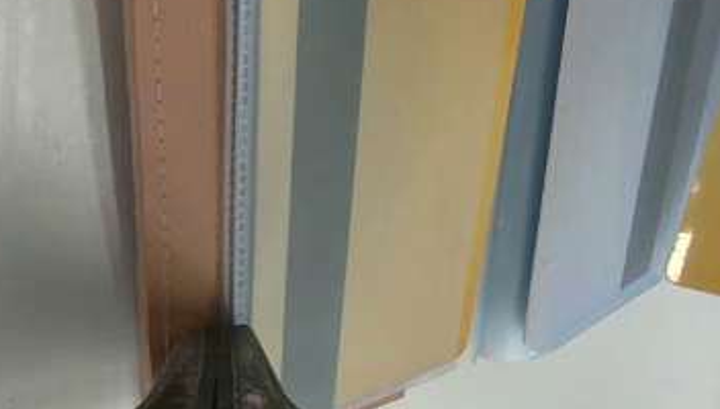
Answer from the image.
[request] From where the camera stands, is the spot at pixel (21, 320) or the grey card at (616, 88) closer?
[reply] the spot at pixel (21, 320)
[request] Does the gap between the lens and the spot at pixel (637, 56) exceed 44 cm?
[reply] no
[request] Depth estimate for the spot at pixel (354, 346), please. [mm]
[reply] 164 mm
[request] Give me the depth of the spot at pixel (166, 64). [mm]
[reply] 121 mm
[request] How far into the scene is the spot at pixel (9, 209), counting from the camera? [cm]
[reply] 11.8 cm
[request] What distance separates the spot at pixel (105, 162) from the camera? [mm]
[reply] 125 mm
